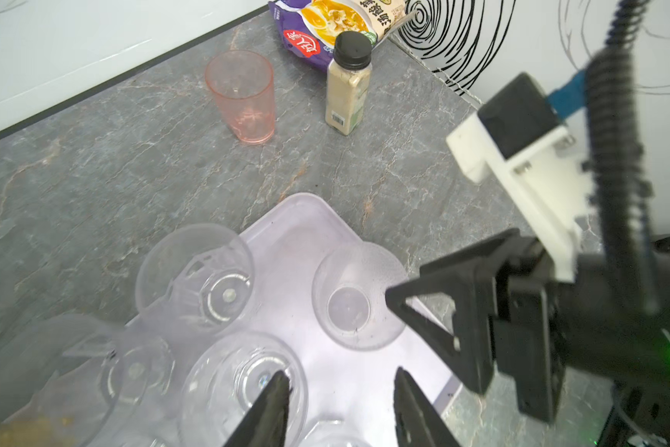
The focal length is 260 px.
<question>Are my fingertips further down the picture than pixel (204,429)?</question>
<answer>No.</answer>
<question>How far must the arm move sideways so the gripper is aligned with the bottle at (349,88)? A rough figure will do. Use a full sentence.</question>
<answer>The lateral offset of the bottle at (349,88) from the gripper fingertips is 1 cm to the right.</answer>
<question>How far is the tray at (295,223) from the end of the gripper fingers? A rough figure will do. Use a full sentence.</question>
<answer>Measured from the fingertips, the tray at (295,223) is 23 cm away.</answer>
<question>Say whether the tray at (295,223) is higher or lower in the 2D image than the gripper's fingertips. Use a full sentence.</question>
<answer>In the 2D image, the tray at (295,223) appears higher than the gripper's fingertips.</answer>
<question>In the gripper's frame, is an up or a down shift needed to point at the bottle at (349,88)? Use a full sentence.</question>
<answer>In gripper coordinates, the vertical direction toward the bottle at (349,88) is up.</answer>
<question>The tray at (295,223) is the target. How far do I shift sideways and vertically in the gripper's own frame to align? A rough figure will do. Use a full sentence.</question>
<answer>To center the tray at (295,223) on the tool axis, the gripper moves 5 cm to the left and 4 cm down.</answer>
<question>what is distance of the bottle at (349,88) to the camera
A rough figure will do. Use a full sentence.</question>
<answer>The distance between the lens and the bottle at (349,88) is 30 cm.</answer>
